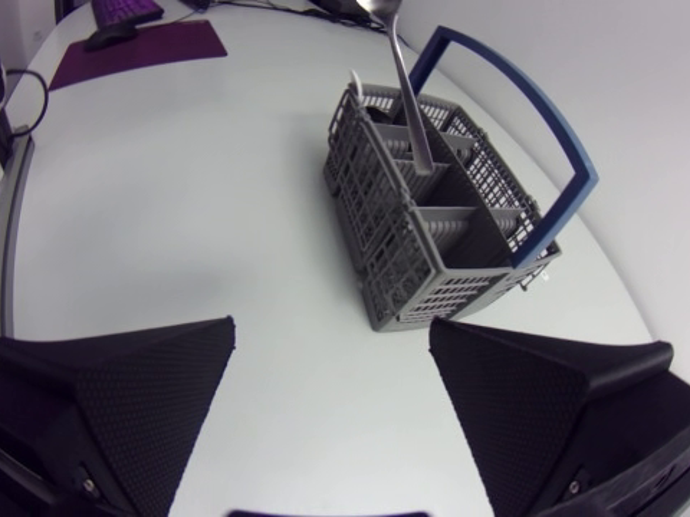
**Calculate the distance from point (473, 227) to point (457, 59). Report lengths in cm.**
Roughly 67.0 centimetres in a straight line.

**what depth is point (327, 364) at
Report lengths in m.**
About 0.261 metres.

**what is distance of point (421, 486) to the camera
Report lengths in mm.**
Maybe 220 millimetres.

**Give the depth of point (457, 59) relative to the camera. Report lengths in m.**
Approximately 0.687 metres.

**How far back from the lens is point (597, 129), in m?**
The depth is 0.466 metres.

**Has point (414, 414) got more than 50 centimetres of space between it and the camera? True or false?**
False

